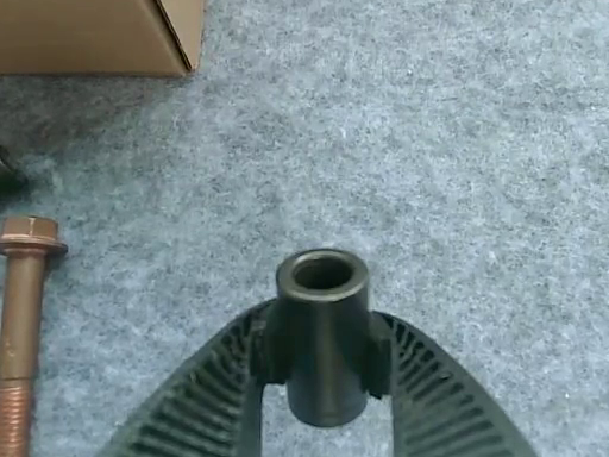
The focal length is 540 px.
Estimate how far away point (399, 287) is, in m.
0.164
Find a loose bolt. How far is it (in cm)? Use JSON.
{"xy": [22, 340], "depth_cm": 14.7}
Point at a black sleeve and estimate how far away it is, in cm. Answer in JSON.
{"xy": [322, 329], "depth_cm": 10.4}
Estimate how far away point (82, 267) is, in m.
0.163
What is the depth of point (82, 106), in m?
0.181
